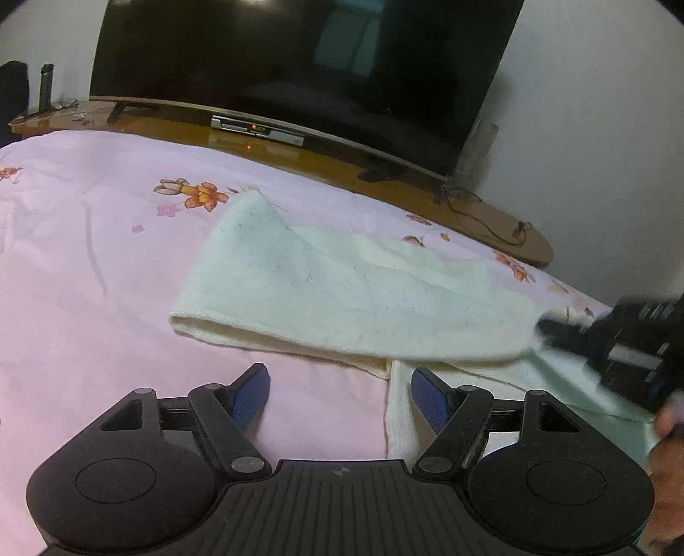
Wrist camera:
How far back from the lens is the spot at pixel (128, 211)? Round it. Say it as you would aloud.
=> twenty centimetres
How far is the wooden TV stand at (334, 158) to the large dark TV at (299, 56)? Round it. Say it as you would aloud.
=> thirty centimetres
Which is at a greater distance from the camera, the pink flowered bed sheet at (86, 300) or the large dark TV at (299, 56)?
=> the large dark TV
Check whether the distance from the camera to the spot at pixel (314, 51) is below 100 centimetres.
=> yes
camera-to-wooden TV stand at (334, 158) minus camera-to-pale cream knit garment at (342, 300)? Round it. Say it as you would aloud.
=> sixty centimetres
